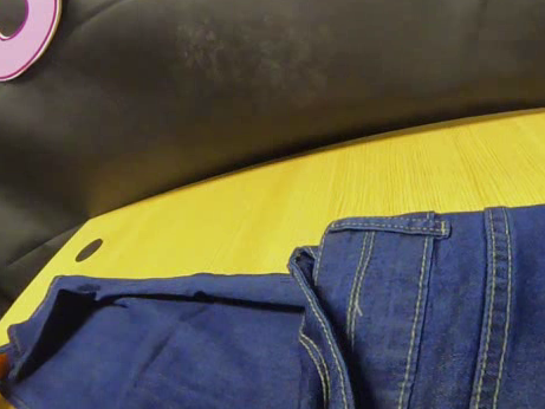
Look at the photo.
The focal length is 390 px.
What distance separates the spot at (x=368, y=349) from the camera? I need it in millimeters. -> In this image, the depth of the spot at (x=368, y=349) is roughly 137mm.
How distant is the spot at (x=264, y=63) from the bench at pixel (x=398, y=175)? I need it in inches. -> The segment joining the bench at pixel (x=398, y=175) and the spot at (x=264, y=63) has a length of 8.4in.
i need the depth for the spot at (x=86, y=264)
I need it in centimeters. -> The spot at (x=86, y=264) sits 47.7cm from the camera.
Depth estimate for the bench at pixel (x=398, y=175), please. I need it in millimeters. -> The bench at pixel (x=398, y=175) appears at a camera distance of 363mm.
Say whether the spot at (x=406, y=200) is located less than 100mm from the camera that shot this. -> no
